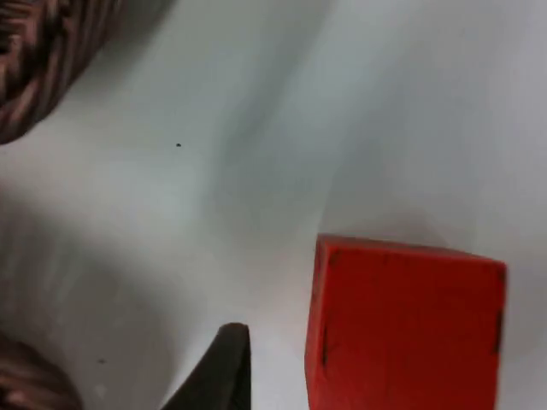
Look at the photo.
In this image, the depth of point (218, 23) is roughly 196 millimetres.
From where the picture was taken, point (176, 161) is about 194 millimetres away.
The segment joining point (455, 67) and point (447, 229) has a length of 60 millimetres.
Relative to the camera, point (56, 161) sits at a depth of 195 millimetres.
